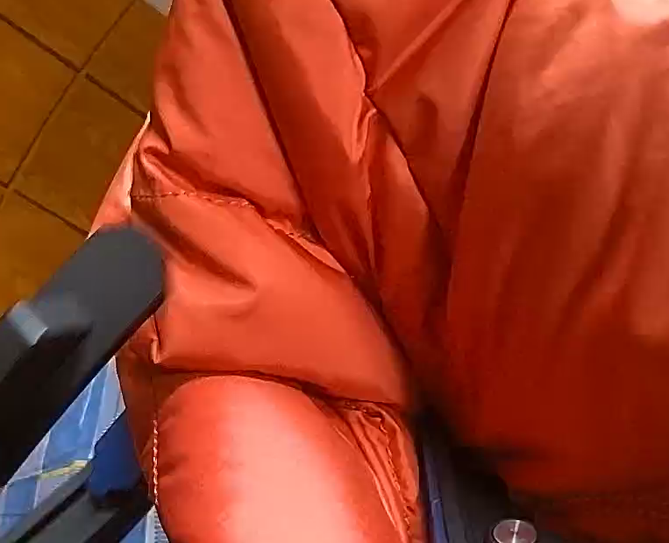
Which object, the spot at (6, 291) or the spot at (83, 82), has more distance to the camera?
The spot at (83, 82).

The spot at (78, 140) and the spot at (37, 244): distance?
0.287 meters.

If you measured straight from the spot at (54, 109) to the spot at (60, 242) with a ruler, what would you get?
0.335 meters.

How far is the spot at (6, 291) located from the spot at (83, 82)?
0.572 meters.

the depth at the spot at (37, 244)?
1.060 meters.

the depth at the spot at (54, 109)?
1.155 meters.

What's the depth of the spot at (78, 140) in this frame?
1.189 meters.

